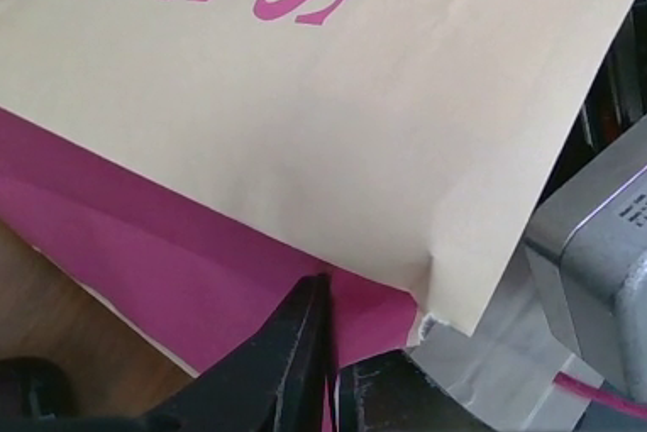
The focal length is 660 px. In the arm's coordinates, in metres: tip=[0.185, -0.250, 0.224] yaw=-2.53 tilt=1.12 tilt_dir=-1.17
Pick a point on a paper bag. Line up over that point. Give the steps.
Paper bag: at (342, 88)
Going straight down, the gripper lands at: (333, 288)
Gap right in the picture: about -0.009 m
Gap up in the picture: about 0.036 m
Picture right, in the arm's axes = (cos(yaw), sin(yaw)) = (cos(-2.53), sin(-2.53)) = (-0.819, -0.574)
Picture up, in the arm's axes = (-sin(yaw), cos(yaw)) = (0.574, -0.819)
Move = gap right * picture right + gap up * picture up = -0.009 * (-0.819, -0.574) + 0.036 * (0.574, -0.819) = (0.028, -0.024) m
Target = tip + move = (0.185, -0.250) + (0.028, -0.024) = (0.213, -0.274) m
Length of the move = sqrt(0.028^2 + (-0.024)^2) = 0.037 m
Lined up before moving (within 0.02 m)? 0.037 >= 0.02, so no
